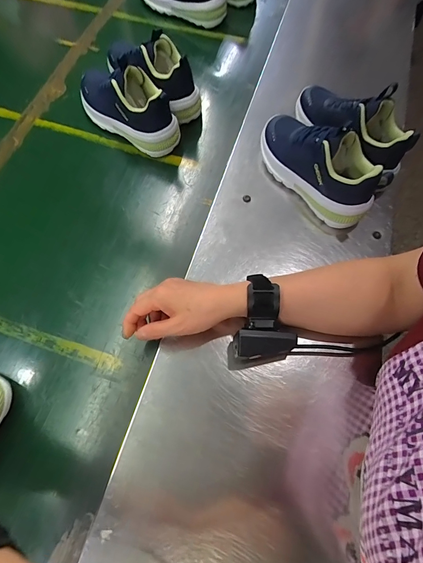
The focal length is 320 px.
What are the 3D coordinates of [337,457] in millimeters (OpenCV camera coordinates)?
(149, 209, 375)

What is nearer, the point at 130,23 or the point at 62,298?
the point at 62,298

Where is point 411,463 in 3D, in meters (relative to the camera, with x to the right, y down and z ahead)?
(0.146, 0.133, 0.231)

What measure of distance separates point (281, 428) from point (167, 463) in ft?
0.43

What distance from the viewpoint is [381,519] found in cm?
23.8

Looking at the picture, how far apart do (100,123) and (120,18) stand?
30.3 centimetres

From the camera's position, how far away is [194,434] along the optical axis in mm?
355

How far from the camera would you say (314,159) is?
41.8 centimetres

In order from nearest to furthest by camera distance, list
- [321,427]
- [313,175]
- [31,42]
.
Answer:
1. [321,427]
2. [313,175]
3. [31,42]

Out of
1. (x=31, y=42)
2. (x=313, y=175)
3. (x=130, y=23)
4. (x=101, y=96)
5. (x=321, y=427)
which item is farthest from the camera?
(x=31, y=42)

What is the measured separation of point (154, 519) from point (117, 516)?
0.124 feet

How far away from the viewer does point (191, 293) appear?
13.97 inches

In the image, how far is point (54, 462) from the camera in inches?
18.44

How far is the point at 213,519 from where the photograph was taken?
1.065ft

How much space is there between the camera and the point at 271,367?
37.8 centimetres

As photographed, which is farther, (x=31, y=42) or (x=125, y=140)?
(x=31, y=42)

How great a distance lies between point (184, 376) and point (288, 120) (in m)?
0.40

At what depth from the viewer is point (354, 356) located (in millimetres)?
390

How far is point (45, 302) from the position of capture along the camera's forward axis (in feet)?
1.49

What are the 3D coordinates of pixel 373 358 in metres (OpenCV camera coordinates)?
(0.208, 0.099, 0.406)

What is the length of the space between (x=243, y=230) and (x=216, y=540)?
0.36 m

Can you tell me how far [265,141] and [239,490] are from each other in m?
0.46
